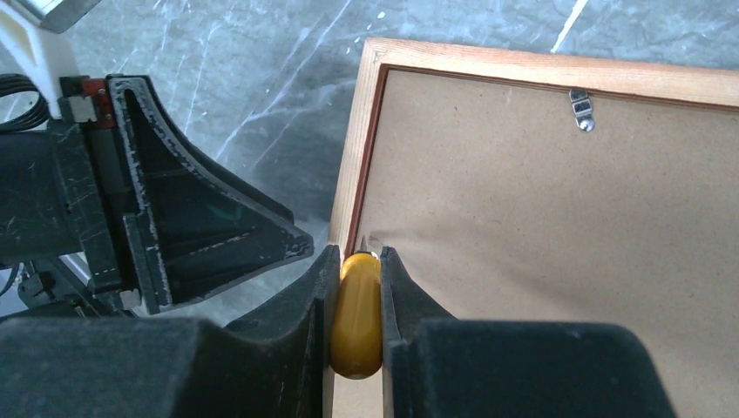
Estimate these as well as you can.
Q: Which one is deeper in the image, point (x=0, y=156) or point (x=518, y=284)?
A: Ranking point (x=518, y=284) and point (x=0, y=156) by depth, the farther comes out as point (x=518, y=284).
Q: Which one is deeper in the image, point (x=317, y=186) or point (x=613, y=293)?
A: Ranking point (x=613, y=293) and point (x=317, y=186) by depth, the farther comes out as point (x=317, y=186).
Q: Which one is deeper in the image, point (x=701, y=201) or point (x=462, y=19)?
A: Ranking point (x=462, y=19) and point (x=701, y=201) by depth, the farther comes out as point (x=462, y=19).
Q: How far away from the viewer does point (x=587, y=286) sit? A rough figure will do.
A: From the viewpoint of this photo, point (x=587, y=286) is 0.19 m away.
